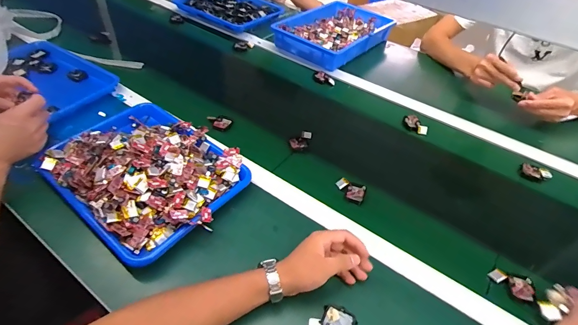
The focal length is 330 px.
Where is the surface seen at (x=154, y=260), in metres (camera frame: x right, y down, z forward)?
(-0.195, 0.143, 0.482)

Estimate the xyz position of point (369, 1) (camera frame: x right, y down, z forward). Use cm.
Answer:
(60.9, -121.3, 249.5)

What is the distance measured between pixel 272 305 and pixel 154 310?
15.3cm

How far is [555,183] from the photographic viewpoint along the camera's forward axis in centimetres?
66.7

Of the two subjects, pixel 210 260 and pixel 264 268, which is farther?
pixel 210 260

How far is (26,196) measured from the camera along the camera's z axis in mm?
564

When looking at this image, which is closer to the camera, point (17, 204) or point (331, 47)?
point (17, 204)

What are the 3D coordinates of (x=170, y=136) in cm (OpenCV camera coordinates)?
(-21.4, -4.7, 60.2)

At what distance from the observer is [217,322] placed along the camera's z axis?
0.424m

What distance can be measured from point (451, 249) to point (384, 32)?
724 mm

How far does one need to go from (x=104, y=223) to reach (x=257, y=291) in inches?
10.11

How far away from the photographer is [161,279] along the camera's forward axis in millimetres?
496

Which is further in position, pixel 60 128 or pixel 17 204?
pixel 60 128

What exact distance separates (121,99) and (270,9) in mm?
573

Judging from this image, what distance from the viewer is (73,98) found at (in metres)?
0.713

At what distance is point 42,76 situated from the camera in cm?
80.8

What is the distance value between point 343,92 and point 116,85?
55.4cm

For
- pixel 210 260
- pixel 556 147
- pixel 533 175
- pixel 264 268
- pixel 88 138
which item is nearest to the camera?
pixel 264 268

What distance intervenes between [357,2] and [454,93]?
1.730 metres

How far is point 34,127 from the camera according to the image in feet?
1.843

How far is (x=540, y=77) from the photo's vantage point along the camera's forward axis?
3.116ft

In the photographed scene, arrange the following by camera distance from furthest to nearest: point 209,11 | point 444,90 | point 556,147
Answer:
point 209,11 > point 444,90 > point 556,147

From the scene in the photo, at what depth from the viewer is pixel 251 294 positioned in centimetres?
43.5
